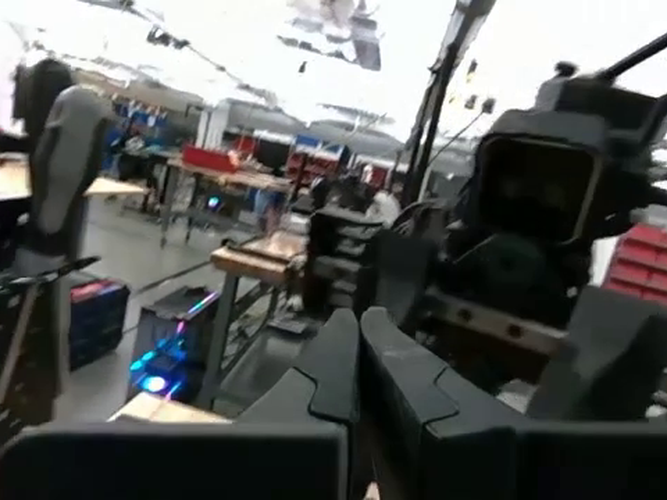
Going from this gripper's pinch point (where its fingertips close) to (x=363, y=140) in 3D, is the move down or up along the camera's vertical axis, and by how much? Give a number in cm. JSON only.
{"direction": "up", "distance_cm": 117.4}

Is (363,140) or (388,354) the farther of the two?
(363,140)

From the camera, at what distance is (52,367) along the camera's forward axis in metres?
0.29

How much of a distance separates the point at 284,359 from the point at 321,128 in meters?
2.90

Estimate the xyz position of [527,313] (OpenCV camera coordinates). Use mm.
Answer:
(80, 26, 188)

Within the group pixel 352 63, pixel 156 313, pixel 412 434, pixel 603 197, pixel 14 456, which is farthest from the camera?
pixel 352 63

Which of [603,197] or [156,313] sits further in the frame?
[156,313]

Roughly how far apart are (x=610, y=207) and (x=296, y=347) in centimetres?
276.0

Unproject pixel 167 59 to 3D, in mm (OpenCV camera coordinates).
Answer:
(-1793, -2059, 4782)

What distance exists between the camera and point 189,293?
7.537 ft

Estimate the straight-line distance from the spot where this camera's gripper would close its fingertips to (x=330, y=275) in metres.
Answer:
0.11

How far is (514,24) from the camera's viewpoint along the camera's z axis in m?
3.55

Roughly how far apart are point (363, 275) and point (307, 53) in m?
4.88

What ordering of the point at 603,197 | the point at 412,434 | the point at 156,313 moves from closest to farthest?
the point at 412,434, the point at 603,197, the point at 156,313

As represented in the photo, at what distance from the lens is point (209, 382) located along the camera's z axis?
2026mm

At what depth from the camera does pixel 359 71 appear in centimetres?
461.8

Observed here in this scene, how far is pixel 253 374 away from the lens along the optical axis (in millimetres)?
2367

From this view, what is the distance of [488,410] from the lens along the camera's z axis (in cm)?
6.1

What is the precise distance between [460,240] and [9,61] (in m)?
5.27

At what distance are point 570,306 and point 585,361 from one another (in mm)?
44

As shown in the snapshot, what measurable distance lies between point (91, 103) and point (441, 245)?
7.40 inches

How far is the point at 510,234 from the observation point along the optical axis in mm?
198

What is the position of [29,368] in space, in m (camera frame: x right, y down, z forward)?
(-0.203, 0.079, 0.290)

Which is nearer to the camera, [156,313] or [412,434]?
[412,434]

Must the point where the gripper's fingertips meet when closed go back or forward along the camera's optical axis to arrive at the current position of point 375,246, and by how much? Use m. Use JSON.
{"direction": "forward", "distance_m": 0.084}

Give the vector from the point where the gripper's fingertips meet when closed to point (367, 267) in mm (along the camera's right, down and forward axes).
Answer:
(8, -13, 85)

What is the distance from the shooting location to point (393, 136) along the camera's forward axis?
15.616 feet
